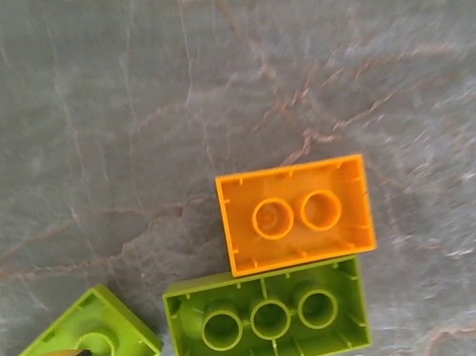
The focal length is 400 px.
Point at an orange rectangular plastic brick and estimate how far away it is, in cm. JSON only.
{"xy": [295, 214], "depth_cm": 13.2}
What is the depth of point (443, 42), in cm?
15.7
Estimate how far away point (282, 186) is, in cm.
13.0
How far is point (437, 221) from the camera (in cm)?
15.9
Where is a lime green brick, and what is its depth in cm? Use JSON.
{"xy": [267, 322], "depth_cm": 13.5}
